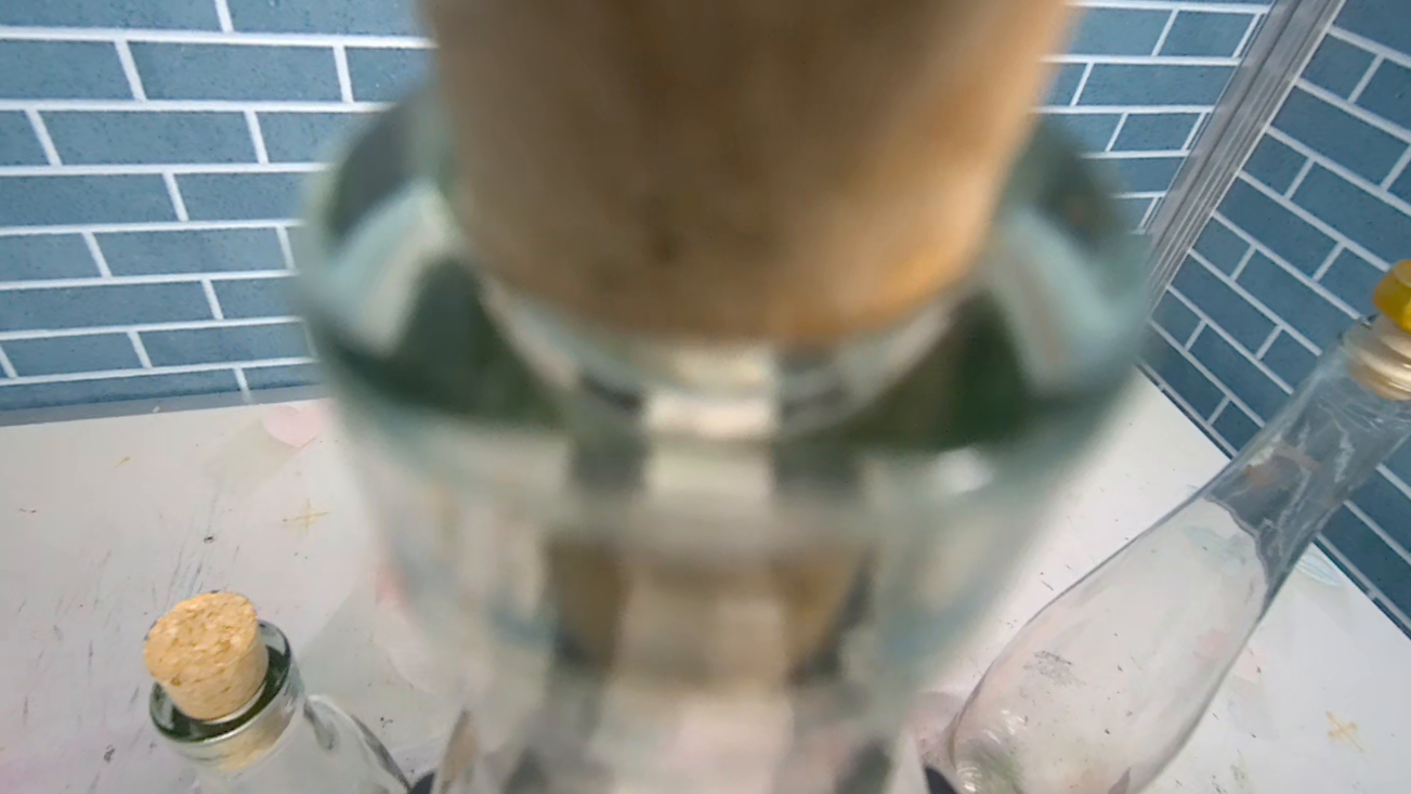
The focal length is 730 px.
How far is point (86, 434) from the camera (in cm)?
52.5
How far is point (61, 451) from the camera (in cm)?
51.5
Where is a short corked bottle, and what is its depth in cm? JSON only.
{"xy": [301, 783], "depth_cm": 19.6}
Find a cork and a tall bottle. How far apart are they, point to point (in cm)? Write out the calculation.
Cork: at (207, 652), depth ~ 16.6 cm
Tall bottle: at (1095, 692), depth ~ 29.2 cm
Difference across the image ~ 28.3 cm
Depth difference = 29.2 - 16.6 = 12.6 cm
Total distance = sqrt(difference across the image**2 + depth difference**2) = sqrt(28.3**2 + 12.6**2) = 31.0 cm
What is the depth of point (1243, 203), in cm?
66.5
